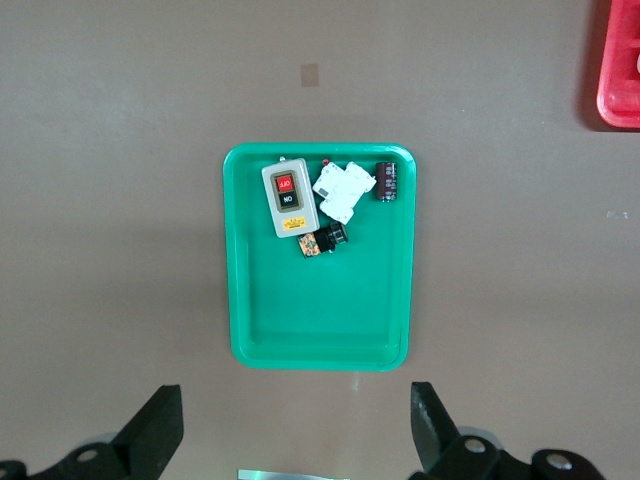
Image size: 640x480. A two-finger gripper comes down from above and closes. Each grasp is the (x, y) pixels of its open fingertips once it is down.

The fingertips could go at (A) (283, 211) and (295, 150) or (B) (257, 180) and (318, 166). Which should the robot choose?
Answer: B

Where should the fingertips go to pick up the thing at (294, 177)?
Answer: [[265, 203], [321, 190]]

